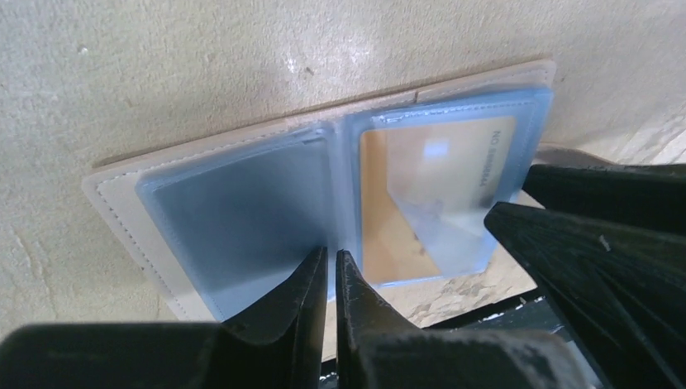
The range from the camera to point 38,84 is 3.3 inches.
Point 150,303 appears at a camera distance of 5.5 inches.
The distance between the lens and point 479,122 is 5.0 inches.
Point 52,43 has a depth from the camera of 3.2 inches.
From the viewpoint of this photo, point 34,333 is 1.3 inches away.
